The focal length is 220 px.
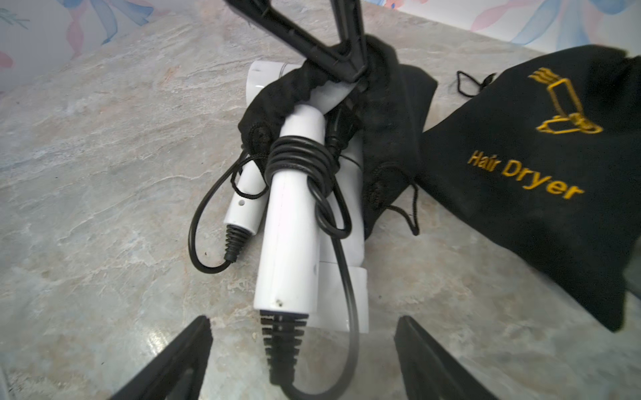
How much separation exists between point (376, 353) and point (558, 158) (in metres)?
0.221

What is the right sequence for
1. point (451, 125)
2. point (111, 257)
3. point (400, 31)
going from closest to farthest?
point (111, 257), point (451, 125), point (400, 31)

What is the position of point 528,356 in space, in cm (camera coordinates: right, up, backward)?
(18.8, -12.3, -18.9)

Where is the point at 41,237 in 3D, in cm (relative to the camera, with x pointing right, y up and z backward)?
(-30.6, -4.0, -25.9)

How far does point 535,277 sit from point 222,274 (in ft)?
1.016

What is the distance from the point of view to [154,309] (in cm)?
21.7

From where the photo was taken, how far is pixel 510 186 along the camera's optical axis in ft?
0.653

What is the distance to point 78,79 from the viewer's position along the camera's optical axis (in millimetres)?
416

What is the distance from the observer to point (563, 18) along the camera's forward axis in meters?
0.339

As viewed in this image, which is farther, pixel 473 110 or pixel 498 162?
pixel 473 110

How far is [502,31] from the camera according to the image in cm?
38.6

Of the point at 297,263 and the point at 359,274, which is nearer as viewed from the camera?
the point at 297,263

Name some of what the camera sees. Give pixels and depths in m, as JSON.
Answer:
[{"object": "white hair dryer", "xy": [291, 242], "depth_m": 0.121}, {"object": "black pouch", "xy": [385, 104], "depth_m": 0.151}]

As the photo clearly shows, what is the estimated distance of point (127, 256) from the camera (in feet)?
0.801

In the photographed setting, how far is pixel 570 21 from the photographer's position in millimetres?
337

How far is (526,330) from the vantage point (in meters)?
0.198

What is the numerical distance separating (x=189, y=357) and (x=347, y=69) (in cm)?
15.7

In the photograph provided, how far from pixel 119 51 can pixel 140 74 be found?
0.117 meters
